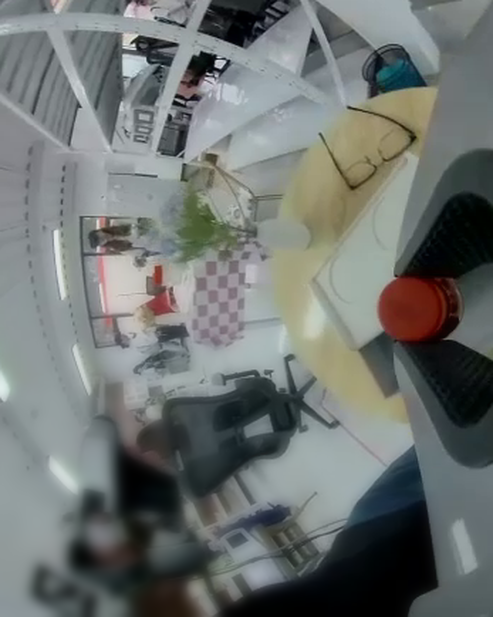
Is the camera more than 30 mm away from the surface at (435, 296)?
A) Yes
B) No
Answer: A)
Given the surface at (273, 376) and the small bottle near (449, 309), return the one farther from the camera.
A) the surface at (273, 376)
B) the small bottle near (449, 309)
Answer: A)
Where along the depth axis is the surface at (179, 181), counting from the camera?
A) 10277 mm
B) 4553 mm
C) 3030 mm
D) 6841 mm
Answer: B)
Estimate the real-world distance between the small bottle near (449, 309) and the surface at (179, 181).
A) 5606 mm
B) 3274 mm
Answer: A)
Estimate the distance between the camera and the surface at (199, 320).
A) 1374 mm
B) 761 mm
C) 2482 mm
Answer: A)
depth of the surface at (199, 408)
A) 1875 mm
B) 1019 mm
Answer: B)
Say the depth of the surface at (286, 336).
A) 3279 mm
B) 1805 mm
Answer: B)
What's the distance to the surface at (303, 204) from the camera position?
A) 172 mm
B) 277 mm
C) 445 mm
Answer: C)
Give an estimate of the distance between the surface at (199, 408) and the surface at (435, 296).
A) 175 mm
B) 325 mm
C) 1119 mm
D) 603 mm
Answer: C)
